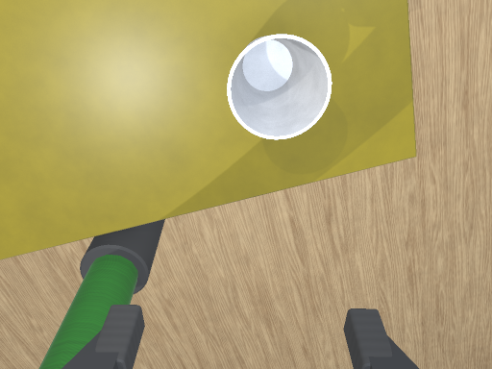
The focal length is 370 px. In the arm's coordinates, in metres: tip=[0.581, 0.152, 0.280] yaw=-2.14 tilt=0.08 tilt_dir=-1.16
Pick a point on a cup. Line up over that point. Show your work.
Cup: at (279, 86)
Where the gripper would land: (234, 88)
Offset right in the picture ≈ 0.048 m
Offset up in the picture ≈ 0.002 m
Picture right, in the arm's axes = (cos(yaw), sin(yaw)) = (cos(-2.14), sin(-2.14)) = (-0.539, -0.842)
Picture up, in the arm's axes = (-sin(yaw), cos(yaw)) = (0.842, -0.539)
Move = offset right × picture right + offset up × picture up = 0.048 × (-0.539, -0.842) + 0.002 × (0.842, -0.539) = (-0.024, -0.041) m
Target = tip + move = (0.581, 0.152) + (-0.024, -0.041) = (0.557, 0.111) m
Length of the move = √((-0.024)² + (-0.041)²) = 0.048 m
Lined up to begin with (within 0.02 m)? 0.048 ≥ 0.02, so no
